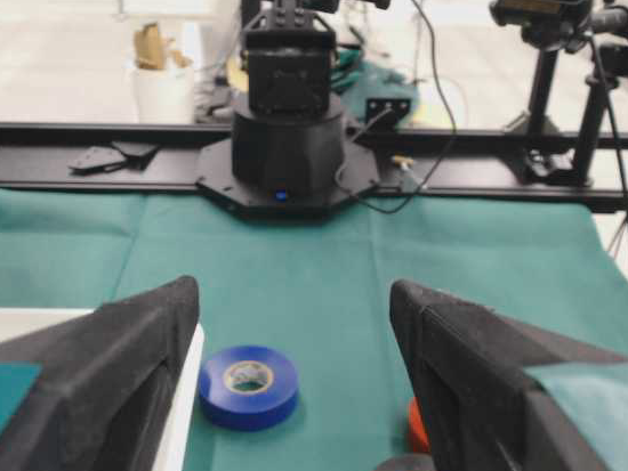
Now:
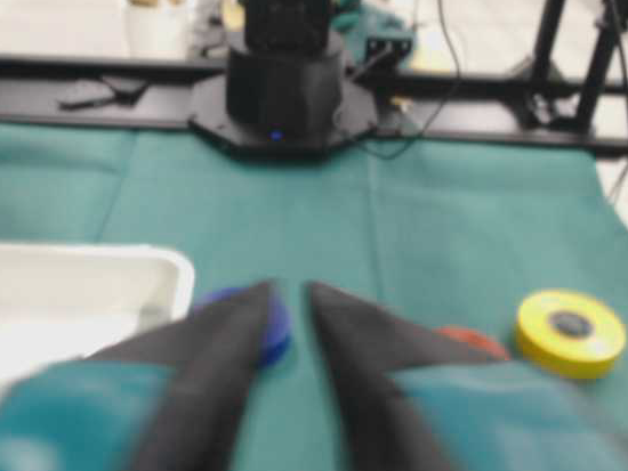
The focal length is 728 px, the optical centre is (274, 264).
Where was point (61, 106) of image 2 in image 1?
[74, 172]
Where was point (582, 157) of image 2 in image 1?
[580, 210]
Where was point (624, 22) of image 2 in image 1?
[613, 78]
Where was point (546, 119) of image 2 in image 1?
[543, 173]
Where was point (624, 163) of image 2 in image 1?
[621, 215]
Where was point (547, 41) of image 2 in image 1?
[541, 99]
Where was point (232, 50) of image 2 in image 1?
[237, 115]
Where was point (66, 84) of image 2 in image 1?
[79, 150]
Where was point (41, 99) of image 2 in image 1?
[55, 165]
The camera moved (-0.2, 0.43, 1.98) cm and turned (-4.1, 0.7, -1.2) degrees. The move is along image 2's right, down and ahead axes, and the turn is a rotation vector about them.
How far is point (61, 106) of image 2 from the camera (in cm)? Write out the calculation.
Match in image 1: (74, 172)
Lens distortion: small
With the camera's turn undone = (74, 172) rotated by (4.1, -0.7, 1.2) degrees = (64, 114)
Disparity in y = 114 - 106 = 8 px, too small to triangulate
Estimated depth ≈ 81.8 cm
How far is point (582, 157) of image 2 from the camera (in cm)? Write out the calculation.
Match in image 1: (580, 210)
Lens distortion: small
With the camera's turn undone = (580, 210) rotated by (4.1, -0.7, 1.2) degrees = (573, 164)
Disparity in x = 573 - 582 = -9 px, too small to triangulate
Estimated depth ≈ 76.4 cm
